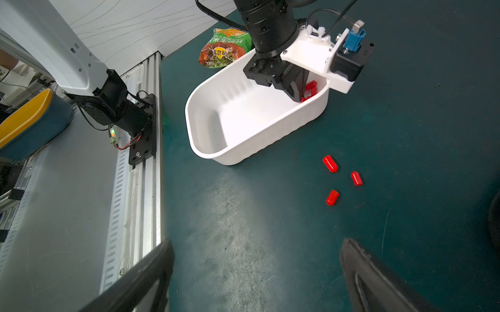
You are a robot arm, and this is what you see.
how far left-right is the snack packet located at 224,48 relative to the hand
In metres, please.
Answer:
0.073 metres left
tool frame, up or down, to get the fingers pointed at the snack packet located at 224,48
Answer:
up
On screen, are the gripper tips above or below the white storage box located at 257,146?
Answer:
below
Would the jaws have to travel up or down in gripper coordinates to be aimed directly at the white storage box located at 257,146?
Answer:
down
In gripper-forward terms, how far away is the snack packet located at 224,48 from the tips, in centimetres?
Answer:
about 40.6 centimetres
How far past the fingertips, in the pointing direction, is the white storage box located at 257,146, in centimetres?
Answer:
about 20.7 centimetres
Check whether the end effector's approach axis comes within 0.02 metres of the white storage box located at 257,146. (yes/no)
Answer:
no
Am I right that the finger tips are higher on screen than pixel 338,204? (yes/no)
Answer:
no
